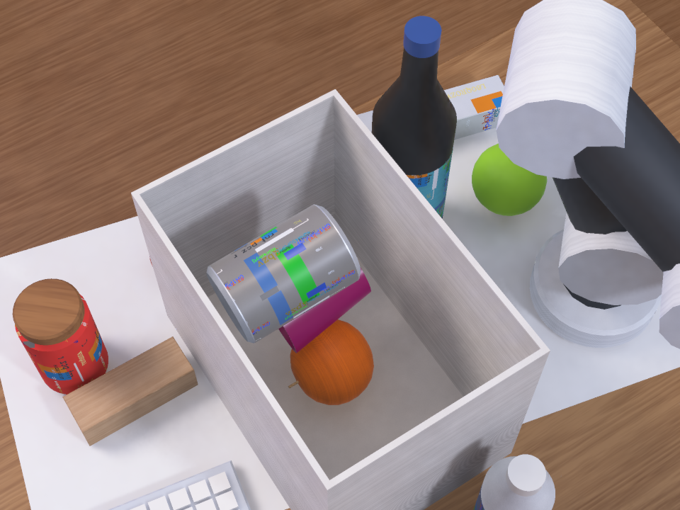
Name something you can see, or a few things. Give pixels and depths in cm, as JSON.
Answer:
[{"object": "jar", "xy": [59, 334], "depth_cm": 94.7}, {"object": "bottle", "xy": [517, 486], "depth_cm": 85.2}]

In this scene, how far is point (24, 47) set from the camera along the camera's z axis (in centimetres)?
211.2

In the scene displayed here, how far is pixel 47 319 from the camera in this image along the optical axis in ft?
3.125

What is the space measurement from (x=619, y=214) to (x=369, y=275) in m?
0.328

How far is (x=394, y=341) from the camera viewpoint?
3.519 feet

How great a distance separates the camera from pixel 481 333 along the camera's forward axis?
0.922 metres

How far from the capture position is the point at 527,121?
815mm

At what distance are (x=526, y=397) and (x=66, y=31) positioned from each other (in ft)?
4.985

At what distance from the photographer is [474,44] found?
2.115 metres

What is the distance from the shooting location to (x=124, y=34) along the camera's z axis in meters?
2.129

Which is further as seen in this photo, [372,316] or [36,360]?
[372,316]

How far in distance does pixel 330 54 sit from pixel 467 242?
3.444 feet

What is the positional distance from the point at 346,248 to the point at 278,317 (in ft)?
0.258

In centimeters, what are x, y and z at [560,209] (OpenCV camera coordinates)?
(23.2, -4.8, 115.4)

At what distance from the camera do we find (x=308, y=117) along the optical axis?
3.138 ft

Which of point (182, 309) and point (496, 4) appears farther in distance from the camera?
point (496, 4)

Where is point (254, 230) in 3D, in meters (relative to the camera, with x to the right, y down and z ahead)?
(-0.082, -0.023, 1.051)

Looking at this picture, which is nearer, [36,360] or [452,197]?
[36,360]
